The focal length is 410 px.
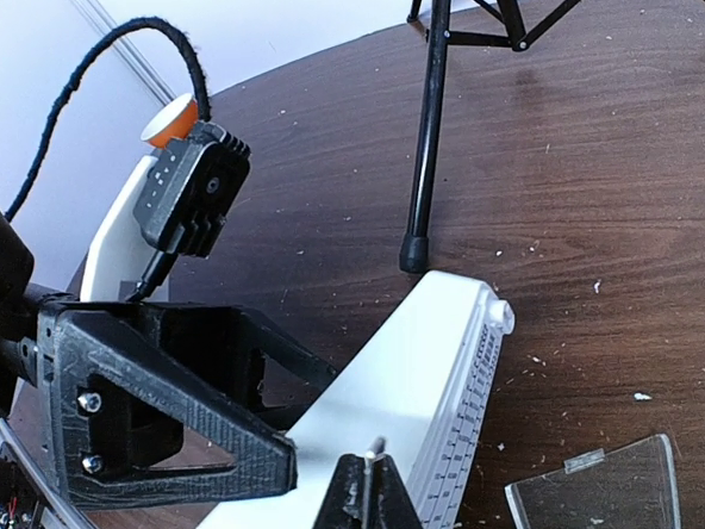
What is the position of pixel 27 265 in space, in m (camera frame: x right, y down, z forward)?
(-0.158, 0.001, 0.154)

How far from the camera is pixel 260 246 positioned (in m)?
0.363

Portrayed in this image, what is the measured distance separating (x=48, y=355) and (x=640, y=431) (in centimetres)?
25.3

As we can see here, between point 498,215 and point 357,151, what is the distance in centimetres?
16.6

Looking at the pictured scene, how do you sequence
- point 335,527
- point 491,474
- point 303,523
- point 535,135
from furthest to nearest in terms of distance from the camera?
1. point 535,135
2. point 491,474
3. point 303,523
4. point 335,527

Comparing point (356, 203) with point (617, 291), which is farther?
point (356, 203)

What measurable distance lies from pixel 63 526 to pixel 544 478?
427 millimetres

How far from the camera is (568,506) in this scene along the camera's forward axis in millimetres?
147

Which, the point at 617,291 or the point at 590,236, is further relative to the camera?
the point at 590,236

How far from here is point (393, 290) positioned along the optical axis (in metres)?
0.267

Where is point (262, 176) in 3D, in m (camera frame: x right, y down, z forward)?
(-0.100, -0.096, 0.433)

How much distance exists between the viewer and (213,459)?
0.252 m

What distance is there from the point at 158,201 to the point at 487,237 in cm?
19.9

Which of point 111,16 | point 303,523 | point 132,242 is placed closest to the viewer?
point 303,523

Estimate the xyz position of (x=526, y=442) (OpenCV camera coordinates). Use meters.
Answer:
(0.086, 0.089, 0.175)

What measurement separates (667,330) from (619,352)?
1.20 inches

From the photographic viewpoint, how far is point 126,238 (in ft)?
0.493

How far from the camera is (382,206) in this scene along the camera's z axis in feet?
1.047

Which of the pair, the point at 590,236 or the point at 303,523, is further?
the point at 590,236

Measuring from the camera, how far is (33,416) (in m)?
0.406

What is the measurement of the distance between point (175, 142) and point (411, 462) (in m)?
0.139

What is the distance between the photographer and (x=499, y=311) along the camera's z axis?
15.7 cm

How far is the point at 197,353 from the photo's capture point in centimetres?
17.1
